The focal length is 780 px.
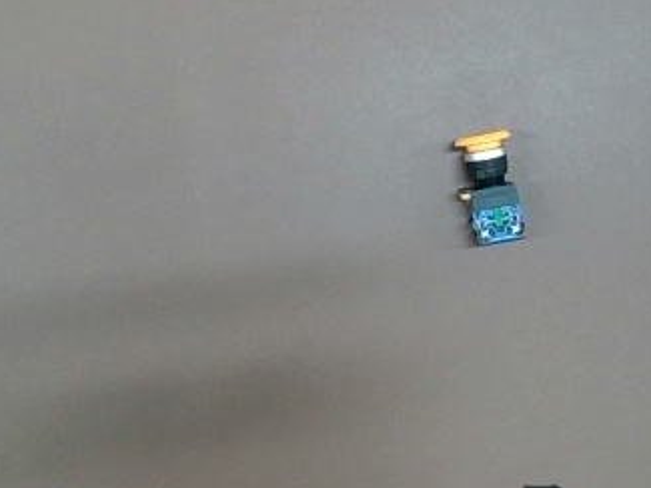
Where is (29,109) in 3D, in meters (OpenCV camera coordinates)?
(-0.220, -0.101, 0.576)

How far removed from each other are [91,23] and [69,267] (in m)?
0.18

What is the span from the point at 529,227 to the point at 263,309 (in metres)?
0.20

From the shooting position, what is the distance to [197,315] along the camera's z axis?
22.92 inches

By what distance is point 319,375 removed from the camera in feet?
1.91

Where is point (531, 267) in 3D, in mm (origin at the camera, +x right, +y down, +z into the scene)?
(151, 16, 563)

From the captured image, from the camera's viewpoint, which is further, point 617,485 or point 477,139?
point 617,485

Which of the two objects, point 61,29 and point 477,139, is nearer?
point 477,139

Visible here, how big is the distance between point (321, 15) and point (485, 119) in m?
0.14

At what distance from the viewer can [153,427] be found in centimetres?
59.2

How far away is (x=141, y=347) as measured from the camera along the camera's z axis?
23.11 inches

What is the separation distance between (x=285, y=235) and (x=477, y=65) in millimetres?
186

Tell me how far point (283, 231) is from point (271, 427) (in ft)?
0.48

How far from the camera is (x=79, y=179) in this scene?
578 millimetres

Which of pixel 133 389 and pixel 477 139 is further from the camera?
pixel 133 389

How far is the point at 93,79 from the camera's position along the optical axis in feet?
1.87

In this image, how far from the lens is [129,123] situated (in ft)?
1.88

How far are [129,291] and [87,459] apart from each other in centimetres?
13.4

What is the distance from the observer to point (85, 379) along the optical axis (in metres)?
0.59

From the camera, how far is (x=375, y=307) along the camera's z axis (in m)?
0.57

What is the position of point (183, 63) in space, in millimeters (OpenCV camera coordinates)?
(-104, -133, 565)
